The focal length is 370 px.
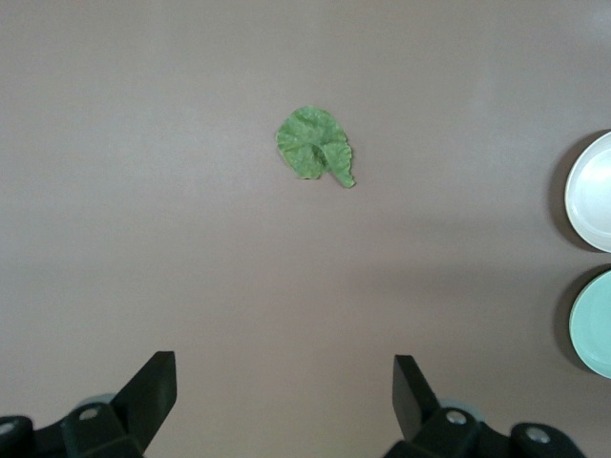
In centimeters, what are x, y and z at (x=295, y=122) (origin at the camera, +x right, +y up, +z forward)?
(-2.1, 17.6, 59.0)

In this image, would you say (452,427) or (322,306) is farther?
(322,306)

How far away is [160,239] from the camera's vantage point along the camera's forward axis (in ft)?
2.05

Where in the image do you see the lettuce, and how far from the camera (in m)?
(315, 145), 0.592 m

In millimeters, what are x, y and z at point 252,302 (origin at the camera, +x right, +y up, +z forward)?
(-96, -119, 633)

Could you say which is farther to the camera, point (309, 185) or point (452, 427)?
point (309, 185)

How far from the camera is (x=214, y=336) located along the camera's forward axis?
2.112 feet

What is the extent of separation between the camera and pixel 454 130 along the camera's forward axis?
0.58 meters

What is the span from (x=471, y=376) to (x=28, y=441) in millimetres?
674

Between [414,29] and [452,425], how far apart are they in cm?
60.8

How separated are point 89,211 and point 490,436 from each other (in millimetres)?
677

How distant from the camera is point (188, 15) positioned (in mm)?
577

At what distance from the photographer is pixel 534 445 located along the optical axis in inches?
3.60

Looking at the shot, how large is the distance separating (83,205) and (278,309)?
1.228ft

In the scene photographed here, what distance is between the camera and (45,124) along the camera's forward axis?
23.89 inches

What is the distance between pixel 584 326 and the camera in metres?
0.60

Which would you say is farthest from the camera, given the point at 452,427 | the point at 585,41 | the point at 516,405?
the point at 516,405

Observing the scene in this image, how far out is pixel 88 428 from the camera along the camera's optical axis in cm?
9.8
